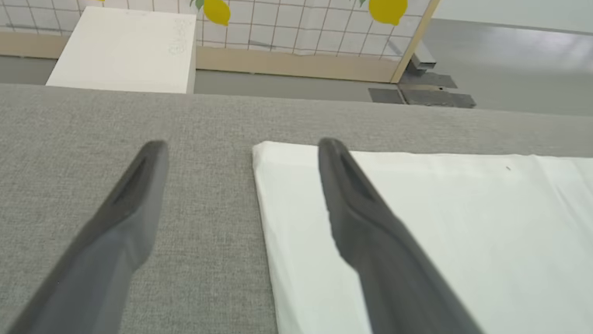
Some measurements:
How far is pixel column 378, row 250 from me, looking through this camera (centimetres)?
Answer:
8.1
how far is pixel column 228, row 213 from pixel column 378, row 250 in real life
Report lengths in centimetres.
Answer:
15.0
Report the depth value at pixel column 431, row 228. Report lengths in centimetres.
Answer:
24.3
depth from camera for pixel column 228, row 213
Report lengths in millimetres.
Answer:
221
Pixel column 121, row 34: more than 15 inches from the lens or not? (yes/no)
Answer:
yes
